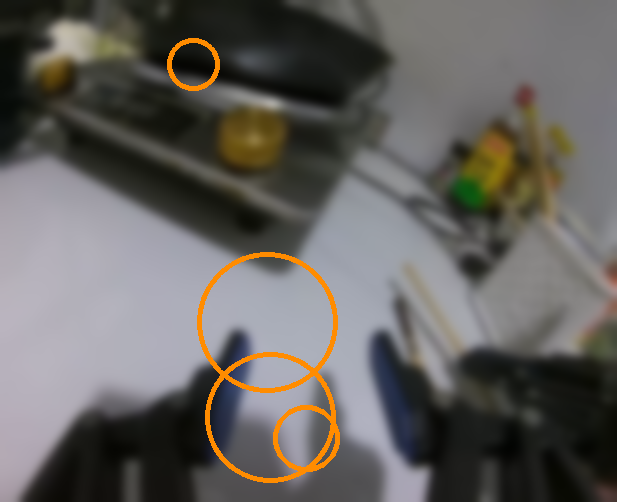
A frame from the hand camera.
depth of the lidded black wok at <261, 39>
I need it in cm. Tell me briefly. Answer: The range from the camera to the lidded black wok at <261, 39> is 19.9 centimeters.
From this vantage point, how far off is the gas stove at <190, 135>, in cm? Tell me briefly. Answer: From where the picture was taken, the gas stove at <190, 135> is about 18.6 centimeters away.
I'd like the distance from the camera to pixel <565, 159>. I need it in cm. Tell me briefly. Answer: Pixel <565, 159> sits 45.7 centimeters from the camera.
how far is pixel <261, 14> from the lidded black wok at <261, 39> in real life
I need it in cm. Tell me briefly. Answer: The lidded black wok at <261, 39> and pixel <261, 14> sit about 2.3 centimeters from each other.
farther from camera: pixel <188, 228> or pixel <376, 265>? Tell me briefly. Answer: For pixel <188, 228> versus pixel <376, 265>, the deeper object is pixel <376, 265>.
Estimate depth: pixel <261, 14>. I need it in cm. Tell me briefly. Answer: The camera is separated from pixel <261, 14> by 17.9 centimeters.
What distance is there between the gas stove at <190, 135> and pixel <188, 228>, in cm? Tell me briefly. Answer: Between the gas stove at <190, 135> and pixel <188, 228>, the distance is 7.1 centimeters.
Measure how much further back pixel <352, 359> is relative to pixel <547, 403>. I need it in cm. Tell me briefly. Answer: Relative to pixel <547, 403>, pixel <352, 359> is further back by 7.9 centimeters.
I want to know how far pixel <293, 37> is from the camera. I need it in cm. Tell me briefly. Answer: The depth of pixel <293, 37> is 20.1 centimeters.
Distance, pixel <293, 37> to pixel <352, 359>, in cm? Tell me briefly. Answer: Going straight from pixel <293, 37> to pixel <352, 359> covers 23.8 centimeters.
